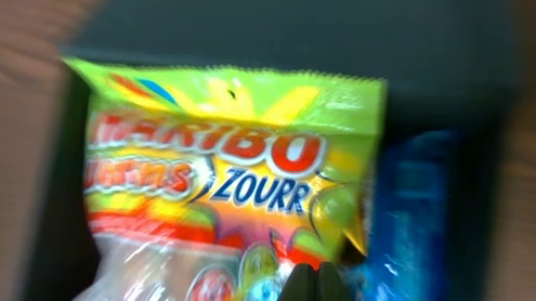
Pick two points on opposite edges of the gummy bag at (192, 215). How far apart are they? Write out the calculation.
True size ≈ 12.3 cm
Endpoints: (86, 203), (365, 236)
Apparent size = √((365 − 86)² + (236 − 203)²) = 281 px
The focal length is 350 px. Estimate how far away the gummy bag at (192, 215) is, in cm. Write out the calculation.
Depth = focal length × true size / apparent size = 350 × 12.3 / 281 = 15.3 cm
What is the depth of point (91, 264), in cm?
17.2
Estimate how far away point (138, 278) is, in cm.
13.2
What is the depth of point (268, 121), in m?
0.154
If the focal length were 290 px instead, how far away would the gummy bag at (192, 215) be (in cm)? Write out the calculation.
Depth = focal length × true size / apparent size = 290 × 12.3 / 281 = 12.7 cm
